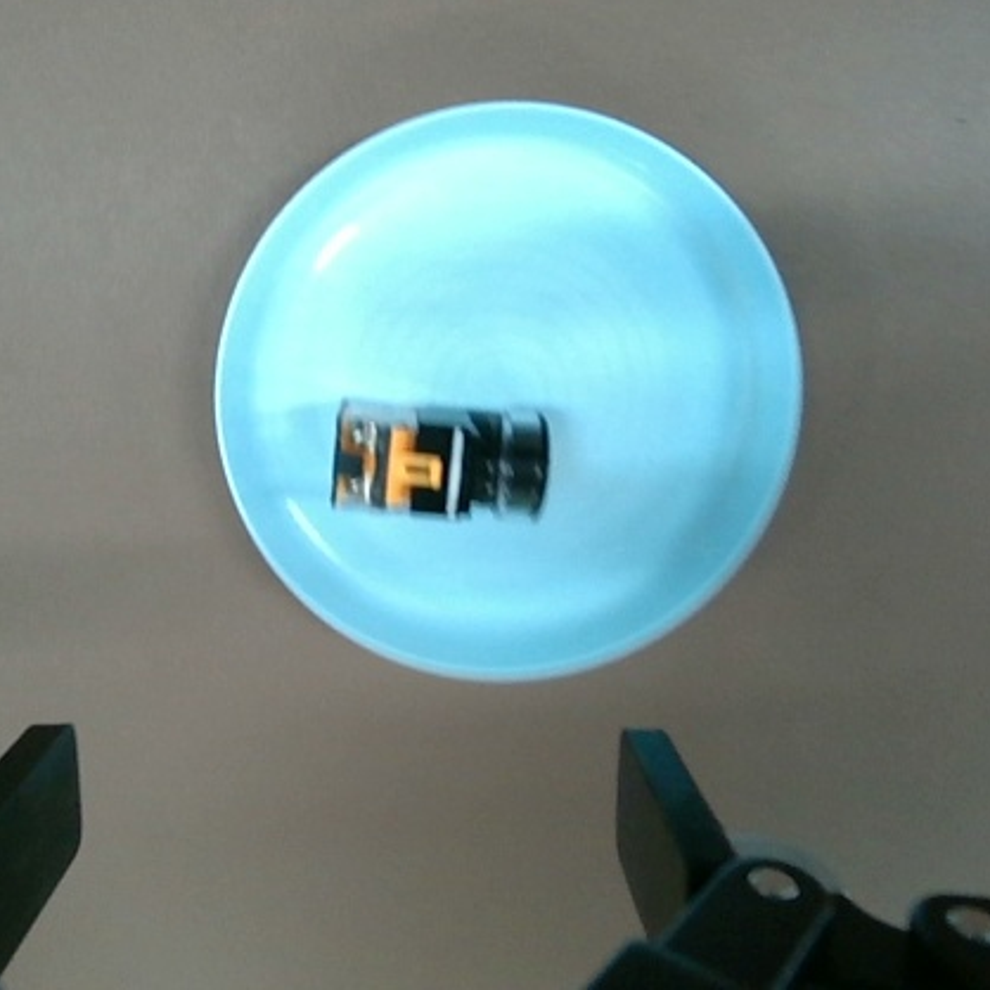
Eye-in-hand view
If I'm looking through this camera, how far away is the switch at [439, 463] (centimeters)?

27.5 cm

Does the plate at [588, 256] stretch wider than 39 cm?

no

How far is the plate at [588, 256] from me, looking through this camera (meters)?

0.294 m

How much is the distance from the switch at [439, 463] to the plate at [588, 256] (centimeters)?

8.4 cm

